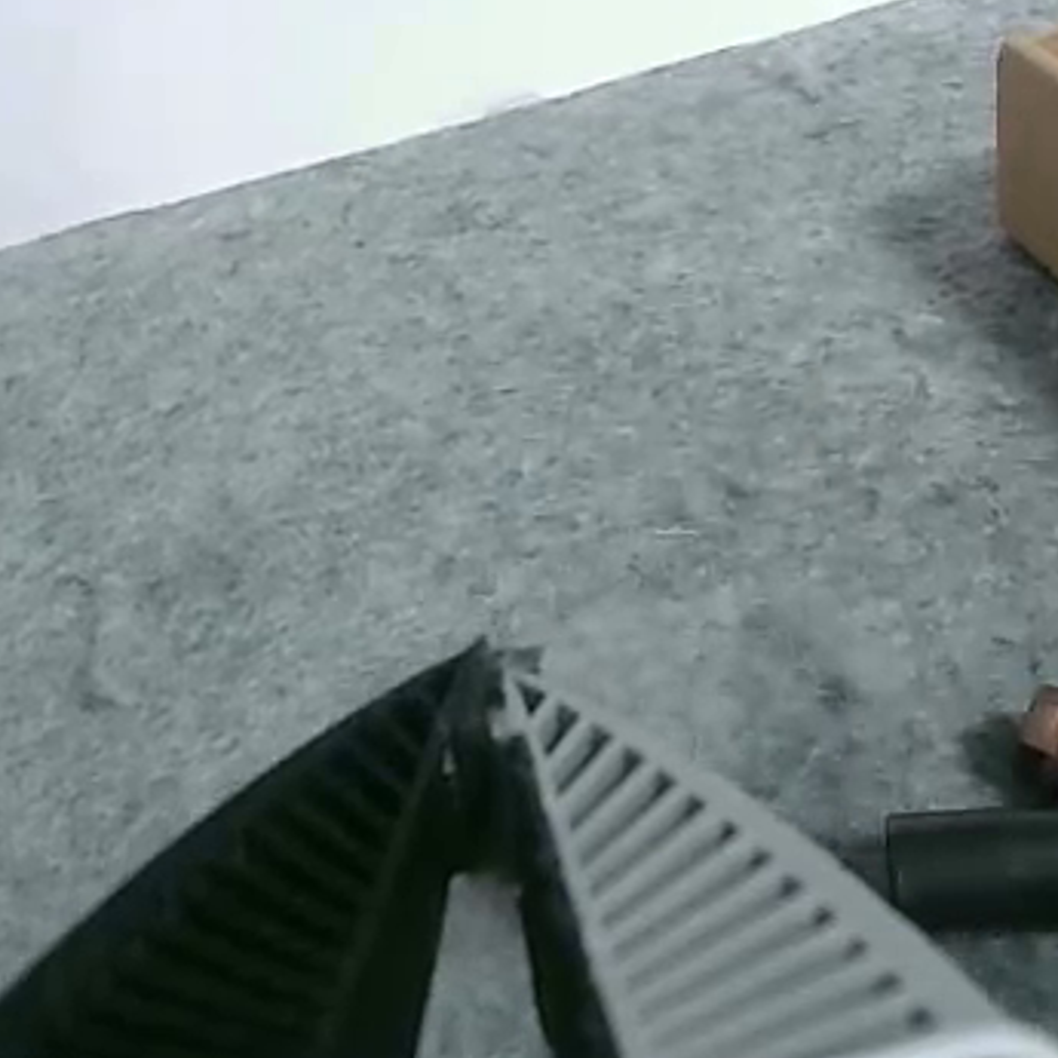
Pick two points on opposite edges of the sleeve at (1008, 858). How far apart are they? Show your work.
Real span: about 1.7 cm
Endpoints: (1008, 811), (1008, 930)
Span in the image = 930 - 811 = 119 px
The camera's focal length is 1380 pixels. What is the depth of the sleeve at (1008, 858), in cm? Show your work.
Depth = focal length * real span / span in the image = 1380 * 1.7 / 119 = 19.7 cm
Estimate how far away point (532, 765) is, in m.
0.12
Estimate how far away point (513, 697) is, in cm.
12.9
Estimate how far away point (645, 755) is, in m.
0.12
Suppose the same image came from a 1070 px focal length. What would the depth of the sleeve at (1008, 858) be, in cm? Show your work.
Depth = focal length * real span / span in the image = 1070 * 1.7 / 119 = 15.3 cm
